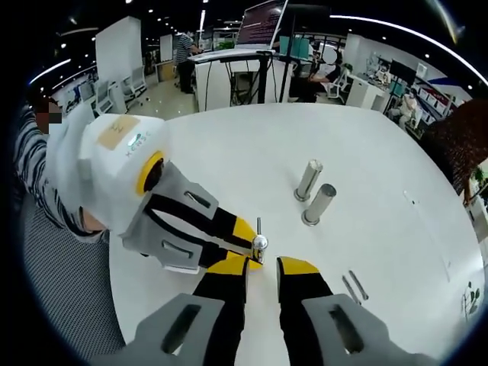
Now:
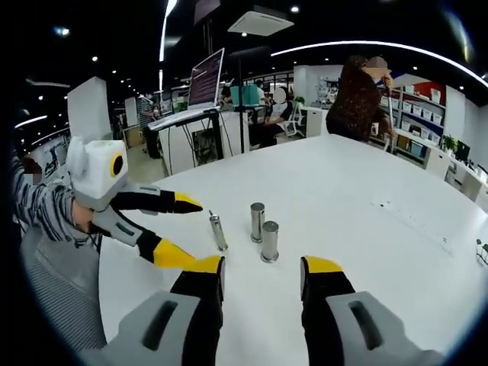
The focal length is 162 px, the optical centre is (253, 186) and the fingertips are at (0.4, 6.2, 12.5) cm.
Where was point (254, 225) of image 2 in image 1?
[303, 182]
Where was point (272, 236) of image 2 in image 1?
[325, 200]
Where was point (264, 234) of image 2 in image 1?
[316, 195]
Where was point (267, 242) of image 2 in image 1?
[315, 204]
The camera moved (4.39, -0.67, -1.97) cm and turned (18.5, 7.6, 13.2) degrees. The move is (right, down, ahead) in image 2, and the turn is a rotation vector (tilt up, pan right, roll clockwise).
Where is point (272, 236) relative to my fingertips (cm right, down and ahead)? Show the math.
In image 1: (325, 200)
Lens distortion: too large to triangulate
Depth by eye ≈ 18.4 cm
Right of the camera ≈ 2.3 cm
Down from the camera ≈ 6.0 cm
Offset = (right, down, depth) - fingertips = (2.3, 6.0, 18.4) - (0.4, 6.2, 12.5) = (1.9, -0.2, 5.9) cm
If I closed now, would that point be between the fingertips? no
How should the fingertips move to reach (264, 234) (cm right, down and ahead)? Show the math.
In image 1: (316, 195)
Lens distortion: too large to triangulate
Depth by eye ≈ 18.8 cm
Right of the camera ≈ 1.3 cm
Down from the camera ≈ 5.8 cm
Offset = (right, down, depth) - fingertips = (1.3, 5.8, 18.8) - (0.4, 6.2, 12.5) = (0.9, -0.4, 6.3) cm
If I closed now, would that point be between the fingertips? no
